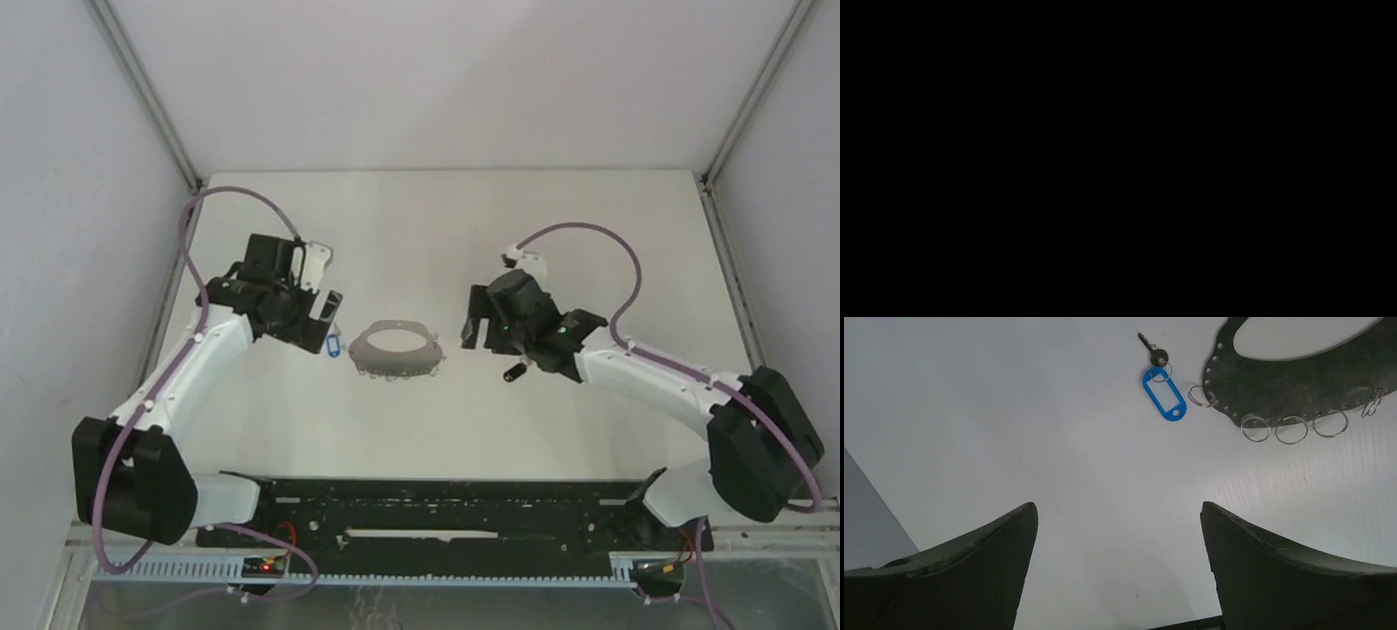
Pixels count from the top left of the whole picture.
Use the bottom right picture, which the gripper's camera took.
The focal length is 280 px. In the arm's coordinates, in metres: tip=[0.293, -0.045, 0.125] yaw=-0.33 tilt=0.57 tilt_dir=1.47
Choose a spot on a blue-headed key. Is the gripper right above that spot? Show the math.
Blue-headed key: pixel (1162, 391)
Where the gripper would land: (1137, 453)
Error right in the picture ≈ 0.020 m
Error up in the picture ≈ 0.056 m
Picture right, in the arm's axes = (cos(yaw), sin(yaw)) = (cos(-0.33), sin(-0.33)) = (0.946, -0.324)
Picture up, in the arm's axes = (-sin(yaw), cos(yaw)) = (0.324, 0.946)
Move = error right * picture right + error up * picture up = 0.020 * (0.946, -0.324) + 0.056 * (0.324, 0.946) = (0.037, 0.046) m
New position = tip + move = (0.293, -0.045) + (0.037, 0.046) = (0.330, 0.001) m
Distance to move = sqrt(0.037^2 + 0.046^2) = 0.059 m
Lined up (within 0.02 m)? 0.059 >= 0.02, so no
